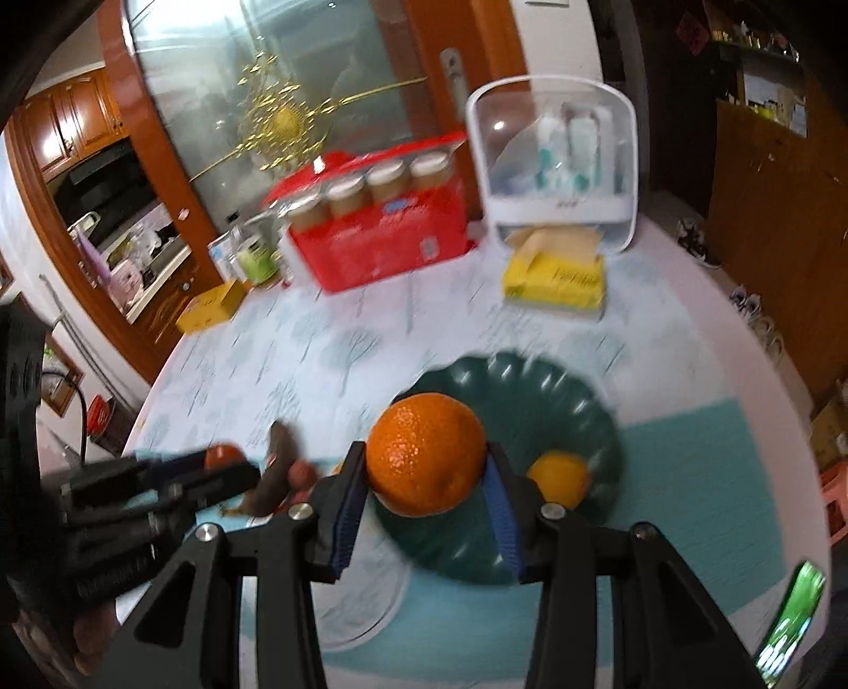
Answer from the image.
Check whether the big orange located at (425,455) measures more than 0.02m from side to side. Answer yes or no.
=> yes
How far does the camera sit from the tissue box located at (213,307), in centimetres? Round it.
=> 61cm
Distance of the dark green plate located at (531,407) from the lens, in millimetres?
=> 318mm
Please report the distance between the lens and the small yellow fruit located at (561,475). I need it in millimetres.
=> 224mm
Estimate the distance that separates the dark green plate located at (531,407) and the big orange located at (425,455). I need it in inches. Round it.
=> 10in
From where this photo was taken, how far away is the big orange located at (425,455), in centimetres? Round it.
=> 10cm
